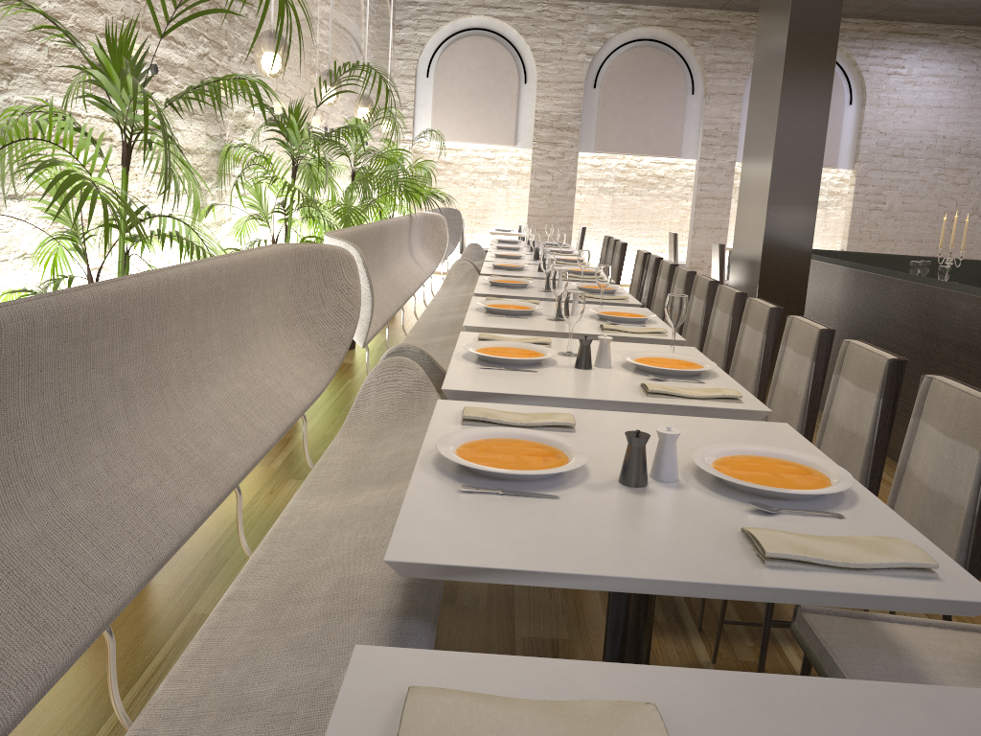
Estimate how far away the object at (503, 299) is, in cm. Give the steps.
Edges: (484, 297), (539, 303)
Real span: about 28.9 cm
Span in the image = sqrt((539 - 484)^2 + (303 - 297)^2) = 55 px
Focal length: about 850 px
Distance from the camera = focal length * real span / span in the image = 850 * 28.9 / 55 = 446.6 cm
